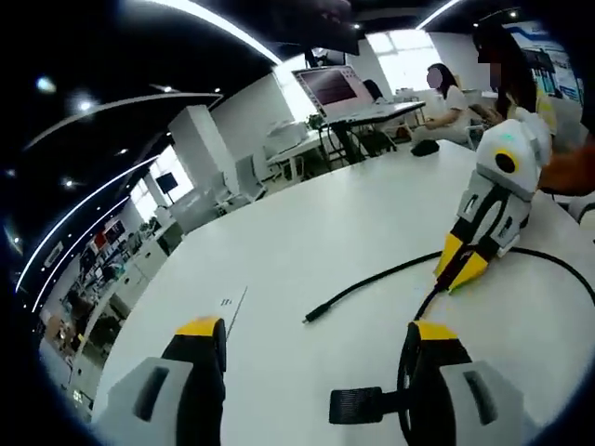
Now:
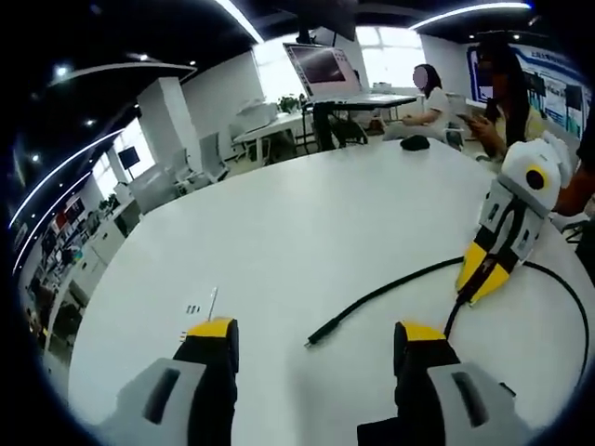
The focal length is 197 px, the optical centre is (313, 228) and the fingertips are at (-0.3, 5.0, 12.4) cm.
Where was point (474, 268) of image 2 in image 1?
[450, 258]
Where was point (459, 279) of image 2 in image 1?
[437, 268]
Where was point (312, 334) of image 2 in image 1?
[309, 314]
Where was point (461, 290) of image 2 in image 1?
[438, 278]
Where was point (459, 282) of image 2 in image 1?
[437, 271]
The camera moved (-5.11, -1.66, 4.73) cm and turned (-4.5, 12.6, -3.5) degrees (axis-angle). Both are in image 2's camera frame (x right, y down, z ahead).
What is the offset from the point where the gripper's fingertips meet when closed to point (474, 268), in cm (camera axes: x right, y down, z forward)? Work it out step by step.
Same point in image 1: (450, 258)
Lens distortion: too large to triangulate
Depth ≈ 13.9 cm
Right of the camera ≈ 15.5 cm
Down from the camera ≈ 3.9 cm
From the fingertips = (right, down, depth) - fingertips = (15.5, 3.9, 13.9) - (-0.3, 5.0, 12.4) = (15.8, -1.1, 1.5) cm
If I closed now, would that point be between the fingertips? no
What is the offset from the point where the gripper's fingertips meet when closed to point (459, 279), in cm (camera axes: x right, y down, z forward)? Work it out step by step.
Same point in image 1: (437, 268)
Lens distortion: too large to triangulate
Depth ≈ 15.2 cm
Right of the camera ≈ 14.7 cm
Down from the camera ≈ 5.1 cm
From the fingertips = (right, down, depth) - fingertips = (14.7, 5.1, 15.2) - (-0.3, 5.0, 12.4) = (15.0, 0.1, 2.8) cm
If I closed now, would that point be between the fingertips? no
